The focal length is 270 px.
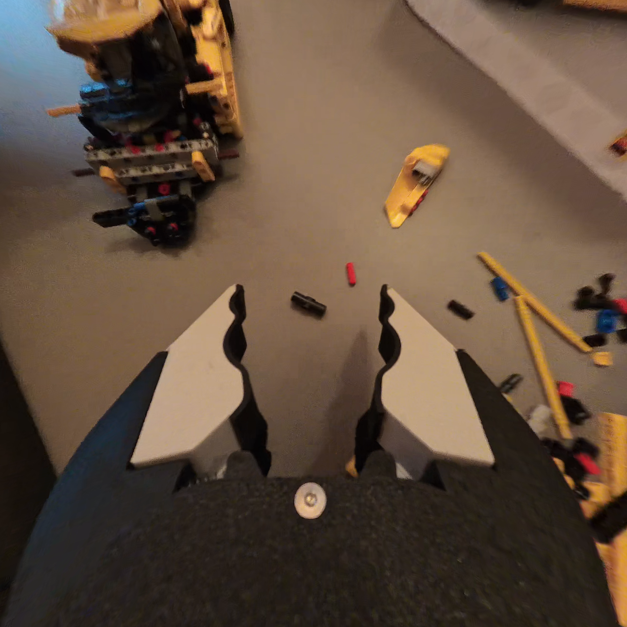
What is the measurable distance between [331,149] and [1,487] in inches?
12.05

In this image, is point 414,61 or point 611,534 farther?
point 414,61

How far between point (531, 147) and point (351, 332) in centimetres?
19.7

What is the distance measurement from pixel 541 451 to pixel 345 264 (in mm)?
149

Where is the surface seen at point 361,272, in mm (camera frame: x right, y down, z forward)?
(34, -28, 189)

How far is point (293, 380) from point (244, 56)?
0.933 ft

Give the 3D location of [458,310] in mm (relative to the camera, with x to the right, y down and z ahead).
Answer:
(95, -1, 175)

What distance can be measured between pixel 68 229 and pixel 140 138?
0.092 meters

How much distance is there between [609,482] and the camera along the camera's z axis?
0.146 metres

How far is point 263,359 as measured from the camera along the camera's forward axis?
0.587ft

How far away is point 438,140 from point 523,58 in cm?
7.9

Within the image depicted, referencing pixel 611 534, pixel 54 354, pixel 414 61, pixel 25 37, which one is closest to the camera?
pixel 611 534

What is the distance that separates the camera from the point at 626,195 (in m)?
0.188

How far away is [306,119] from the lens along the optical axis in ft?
0.730

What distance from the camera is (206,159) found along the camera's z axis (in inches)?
7.75

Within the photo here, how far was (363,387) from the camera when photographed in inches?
6.73

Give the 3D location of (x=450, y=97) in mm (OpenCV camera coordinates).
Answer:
(111, -173, 218)

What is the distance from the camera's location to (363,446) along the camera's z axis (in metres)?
0.161

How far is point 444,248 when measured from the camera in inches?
7.45

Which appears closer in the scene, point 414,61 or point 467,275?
point 467,275

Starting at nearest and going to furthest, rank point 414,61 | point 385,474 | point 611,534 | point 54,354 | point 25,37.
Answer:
1. point 385,474
2. point 611,534
3. point 54,354
4. point 414,61
5. point 25,37

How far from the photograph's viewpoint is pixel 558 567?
4.4 cm

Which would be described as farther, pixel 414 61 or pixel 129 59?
pixel 414 61
